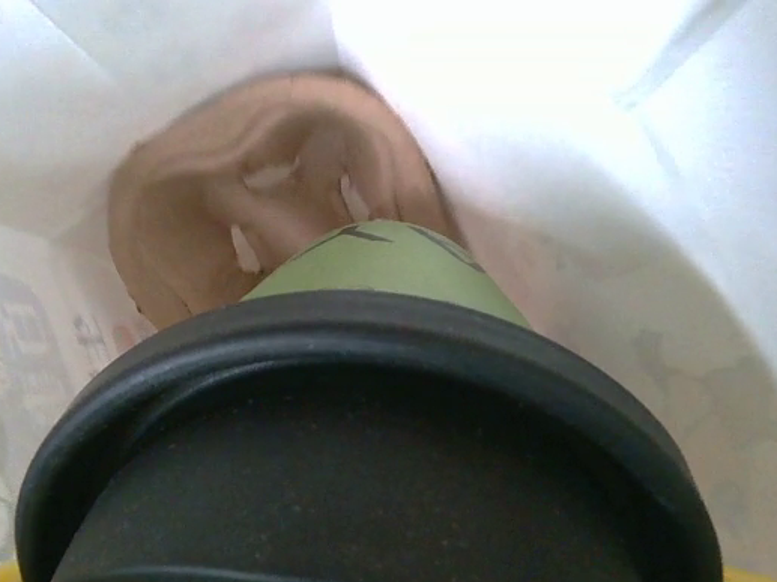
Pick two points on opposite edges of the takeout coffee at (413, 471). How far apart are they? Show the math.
Real span ≈ 7.2 cm
Edges: (29, 471), (687, 471)
Apparent span = 687 - 29 = 658 px
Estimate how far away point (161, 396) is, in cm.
6.5
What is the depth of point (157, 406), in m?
0.065
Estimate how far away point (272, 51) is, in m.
0.174
